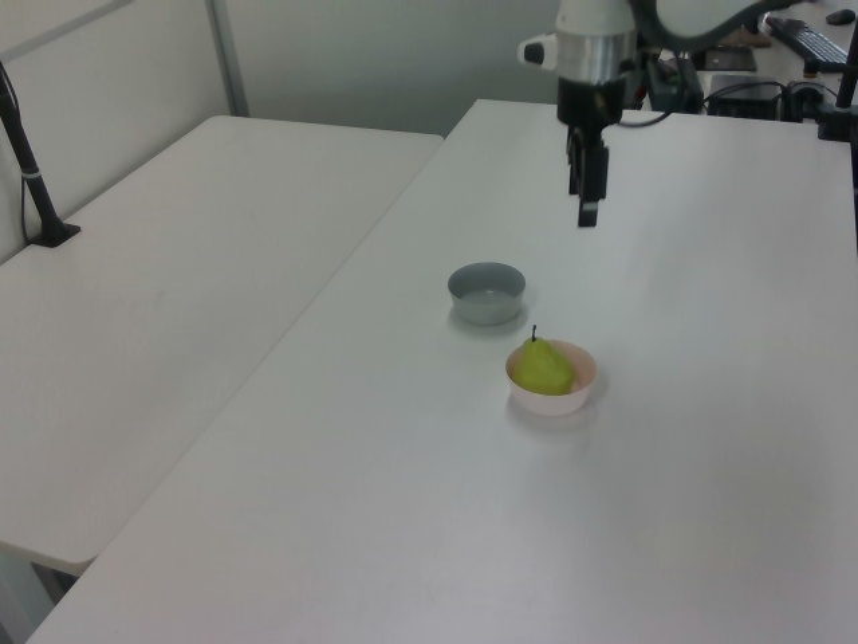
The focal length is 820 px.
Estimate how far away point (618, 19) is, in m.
0.84
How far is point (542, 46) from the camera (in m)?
0.91
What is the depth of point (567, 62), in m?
0.88
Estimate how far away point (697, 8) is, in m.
0.73
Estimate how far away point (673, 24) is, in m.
0.75
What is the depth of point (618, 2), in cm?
83.4
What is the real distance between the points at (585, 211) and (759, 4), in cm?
28.7
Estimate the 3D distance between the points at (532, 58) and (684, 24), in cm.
21.6
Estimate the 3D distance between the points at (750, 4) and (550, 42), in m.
0.22
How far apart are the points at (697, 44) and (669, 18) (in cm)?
4.2
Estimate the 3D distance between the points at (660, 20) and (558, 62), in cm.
15.7
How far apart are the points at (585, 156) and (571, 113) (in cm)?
5.4
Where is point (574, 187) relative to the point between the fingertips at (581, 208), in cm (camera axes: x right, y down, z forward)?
-0.3, -3.1, 3.1
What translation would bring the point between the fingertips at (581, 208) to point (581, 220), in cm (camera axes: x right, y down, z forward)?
-0.8, 2.0, -4.6
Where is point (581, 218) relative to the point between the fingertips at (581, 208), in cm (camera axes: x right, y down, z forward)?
-0.9, 1.8, -4.8
